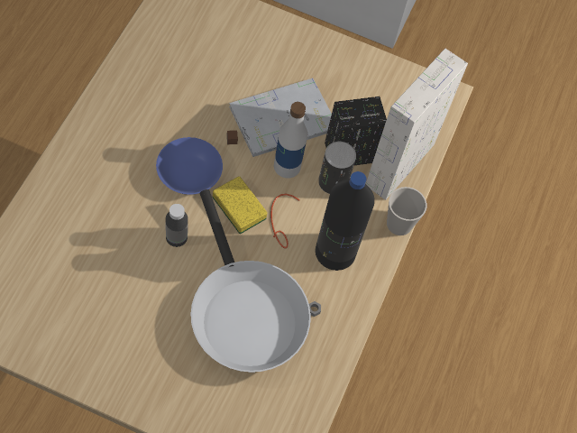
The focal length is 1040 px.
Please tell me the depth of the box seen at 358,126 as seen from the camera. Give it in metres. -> It's roughly 2.2 m from the lens.
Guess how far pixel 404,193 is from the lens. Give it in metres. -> It's roughly 2.2 m from the lens.
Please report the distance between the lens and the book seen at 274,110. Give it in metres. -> 2.4 m or so.
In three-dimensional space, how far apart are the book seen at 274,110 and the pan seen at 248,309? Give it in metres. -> Around 0.5 m, point to point.
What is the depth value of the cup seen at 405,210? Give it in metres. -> Around 2.3 m.
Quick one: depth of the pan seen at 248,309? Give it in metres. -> Somewhere near 2.1 m.
